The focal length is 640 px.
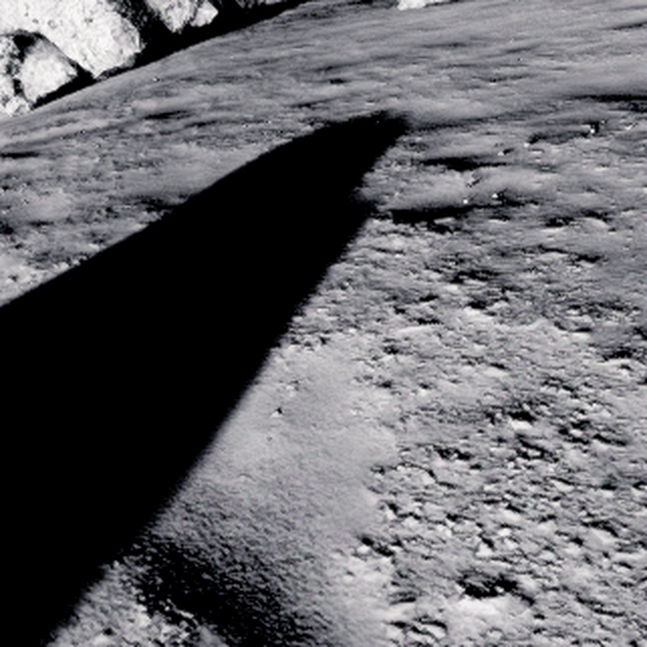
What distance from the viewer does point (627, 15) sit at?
29.9ft

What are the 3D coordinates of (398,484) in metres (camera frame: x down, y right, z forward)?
(0.63, 0.29, 2.41)

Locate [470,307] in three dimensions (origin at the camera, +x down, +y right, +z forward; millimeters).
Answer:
(-58, 761, 3388)

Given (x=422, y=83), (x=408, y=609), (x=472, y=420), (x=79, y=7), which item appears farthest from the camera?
(x=79, y=7)

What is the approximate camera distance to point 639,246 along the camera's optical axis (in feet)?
12.0

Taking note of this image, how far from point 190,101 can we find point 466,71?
3.92 meters

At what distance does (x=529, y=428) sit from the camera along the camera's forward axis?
8.35 ft

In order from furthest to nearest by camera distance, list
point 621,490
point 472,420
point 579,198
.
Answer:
1. point 579,198
2. point 472,420
3. point 621,490

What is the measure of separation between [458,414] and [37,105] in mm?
17289

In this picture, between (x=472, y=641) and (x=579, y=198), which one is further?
(x=579, y=198)

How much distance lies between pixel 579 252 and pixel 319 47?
9444 mm

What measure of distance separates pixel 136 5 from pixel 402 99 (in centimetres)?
1202

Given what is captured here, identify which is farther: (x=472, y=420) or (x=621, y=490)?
(x=472, y=420)

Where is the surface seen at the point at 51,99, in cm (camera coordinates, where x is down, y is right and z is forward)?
(-568, -713, 1787)

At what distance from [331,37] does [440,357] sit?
36.6 feet

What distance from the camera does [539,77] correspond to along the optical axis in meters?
7.28

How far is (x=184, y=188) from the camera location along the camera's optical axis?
6.05 metres

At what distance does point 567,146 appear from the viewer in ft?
17.4

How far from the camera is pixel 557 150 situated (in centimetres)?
525

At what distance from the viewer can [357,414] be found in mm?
2809

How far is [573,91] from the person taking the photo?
6.58 meters

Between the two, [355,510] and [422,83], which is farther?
[422,83]

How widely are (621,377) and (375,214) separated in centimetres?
240
